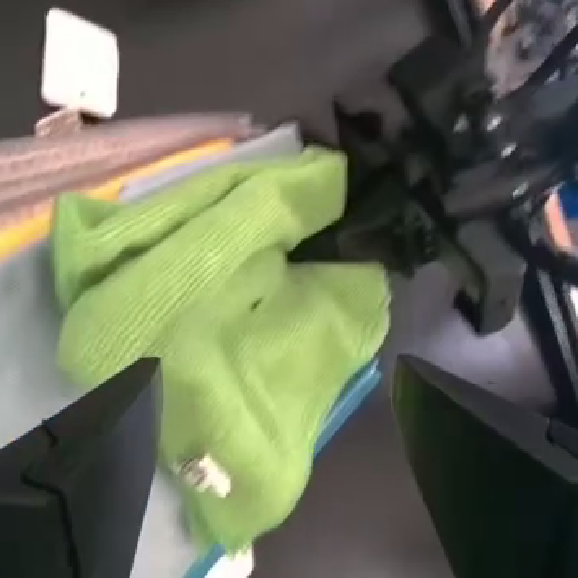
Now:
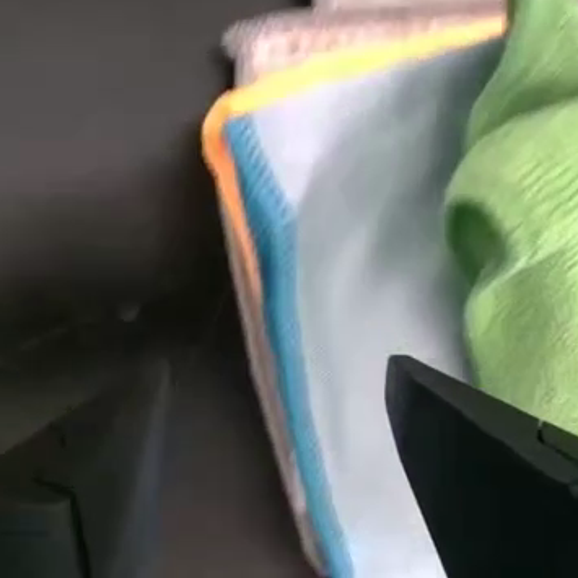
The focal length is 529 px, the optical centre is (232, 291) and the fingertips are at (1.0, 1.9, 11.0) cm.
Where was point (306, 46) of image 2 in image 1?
out of view
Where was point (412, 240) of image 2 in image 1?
[44, 381]
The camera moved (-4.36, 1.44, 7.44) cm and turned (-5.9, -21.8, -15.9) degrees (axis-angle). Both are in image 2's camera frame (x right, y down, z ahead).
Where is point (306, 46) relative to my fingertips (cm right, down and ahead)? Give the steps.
In image 1: out of view, so can't triangulate
Depth by eye ≈ 15.0 cm
Right of the camera = (x - centre x) · depth / focal length = (306 - 232) · 15.0 / 529 = 2.1 cm
Down from the camera = (y - centre y) · depth / focal length = (46 - 291) · 15.0 / 529 = -6.9 cm
Offset = (right, down, depth) - fingertips = (2.1, -6.9, 15.0) - (1.0, 1.9, 11.0) = (1.1, -8.8, 4.0) cm
Would the fingertips close on that exact spot? no
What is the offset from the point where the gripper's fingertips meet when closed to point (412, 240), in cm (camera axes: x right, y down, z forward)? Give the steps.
In image 1: (44, 381)
Lens distortion: small
With the camera's turn undone = (44, 381) rotated by (5.9, 21.8, 15.9) degrees = (242, 298)
Parallax in x = 242 - 412 = -170 px
Pixels from centre = 242 - 232 = 10 px
Depth = (focal length · move right - pixels from centre · move ahead) / parallax = (529 · (-4.36) - 10 · 7.44) / (-170) = (-2306.44 - 74.4) / (-170) = -2380.84 / (-170) = 14.0 cm
Right of the camera = (x - centre x) · depth / focal length = (412 - 232) · 14.0 / 529 = 4.8 cm
Down from the camera = (y - centre y) · depth / focal length = (240 - 291) · 14.0 / 529 = -1.3 cm
Offset = (right, down, depth) - fingertips = (4.8, -1.3, 14.0) - (1.0, 1.9, 11.0) = (3.8, -3.2, 3.0) cm
Would the fingertips close on that exact spot? no
